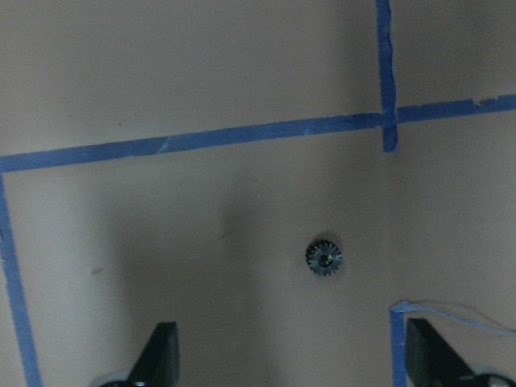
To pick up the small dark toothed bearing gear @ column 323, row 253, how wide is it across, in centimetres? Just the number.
2.1

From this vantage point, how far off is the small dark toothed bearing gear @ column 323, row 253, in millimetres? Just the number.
233

